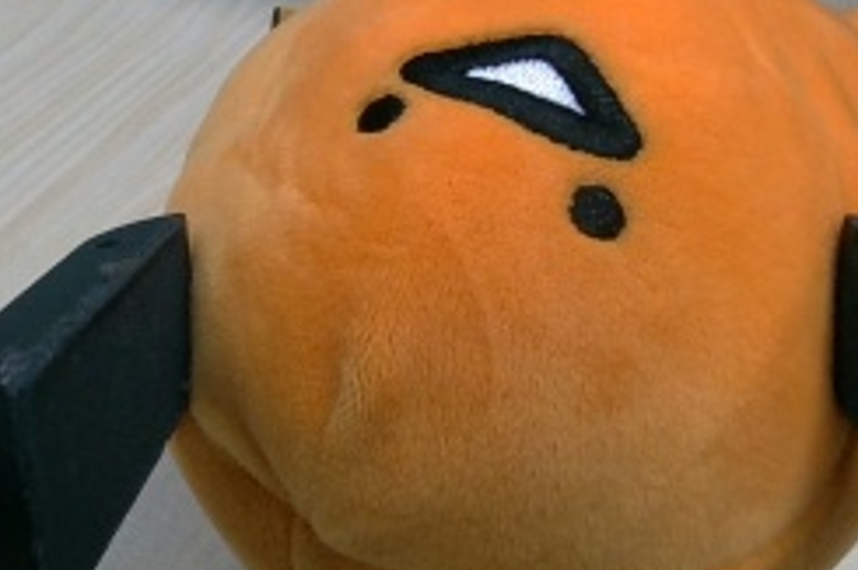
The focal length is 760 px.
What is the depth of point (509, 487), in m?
0.071
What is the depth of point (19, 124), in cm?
23.4
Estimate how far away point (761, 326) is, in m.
0.077
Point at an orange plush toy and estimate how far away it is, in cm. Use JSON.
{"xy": [541, 152], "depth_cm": 7.9}
